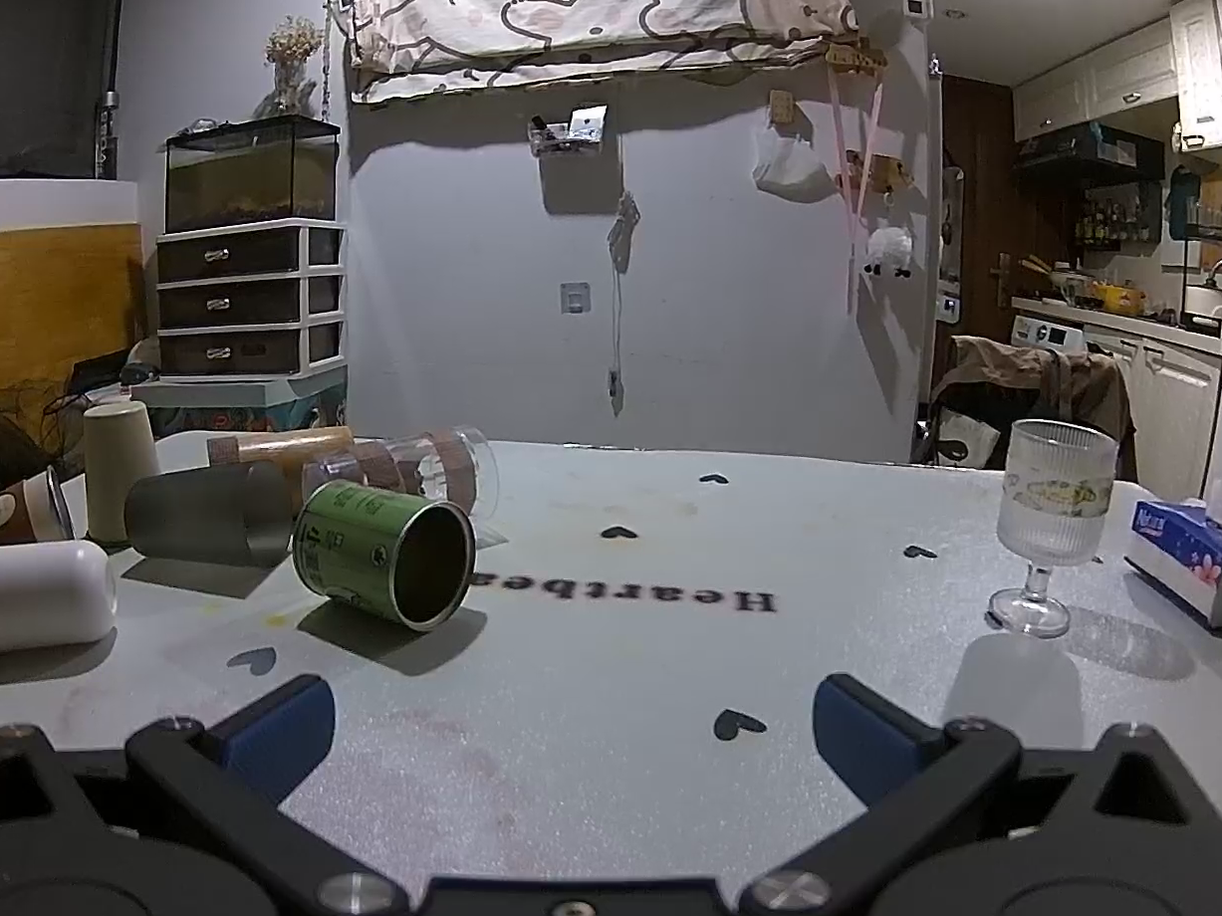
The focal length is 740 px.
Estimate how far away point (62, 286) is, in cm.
119.1
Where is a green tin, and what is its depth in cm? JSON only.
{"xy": [372, 550], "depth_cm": 38.1}
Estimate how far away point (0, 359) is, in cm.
104.6
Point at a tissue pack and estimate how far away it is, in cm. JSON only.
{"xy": [1191, 545], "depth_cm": 39.1}
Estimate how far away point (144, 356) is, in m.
1.32
